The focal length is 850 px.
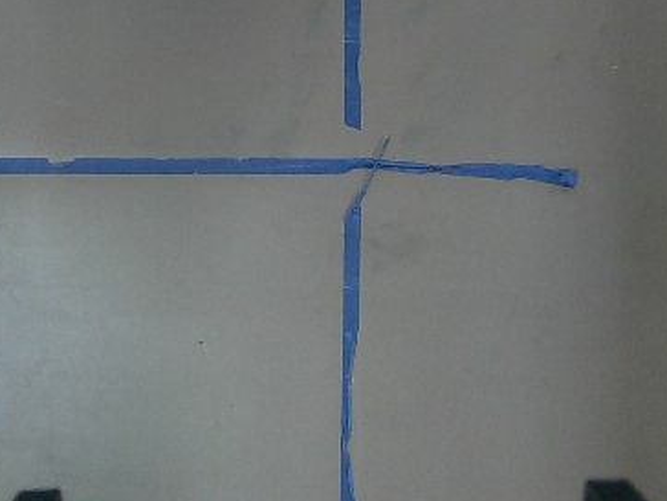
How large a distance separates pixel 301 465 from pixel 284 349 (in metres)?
0.072

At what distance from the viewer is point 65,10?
511mm

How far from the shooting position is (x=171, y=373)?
52.9cm

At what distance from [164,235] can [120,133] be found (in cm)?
7.0

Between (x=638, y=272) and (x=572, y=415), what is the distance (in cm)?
9.6

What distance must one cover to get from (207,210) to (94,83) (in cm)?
10.6

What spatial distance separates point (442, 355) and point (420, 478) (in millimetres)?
77

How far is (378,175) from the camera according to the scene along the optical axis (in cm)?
52.7

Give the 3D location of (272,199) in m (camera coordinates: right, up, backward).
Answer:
(-0.038, 0.032, -0.524)

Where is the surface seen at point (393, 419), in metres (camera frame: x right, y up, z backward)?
(0.036, -0.103, -0.537)

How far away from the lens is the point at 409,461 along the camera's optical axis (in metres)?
0.539

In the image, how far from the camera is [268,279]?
52.8cm

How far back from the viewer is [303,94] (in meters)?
0.521

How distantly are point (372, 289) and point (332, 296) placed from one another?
0.083 ft

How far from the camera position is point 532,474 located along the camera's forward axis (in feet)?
1.782

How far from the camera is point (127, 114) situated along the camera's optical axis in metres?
0.517

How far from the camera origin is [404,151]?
1.727ft

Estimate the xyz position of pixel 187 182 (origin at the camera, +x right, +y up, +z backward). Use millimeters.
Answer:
(-90, 42, -521)
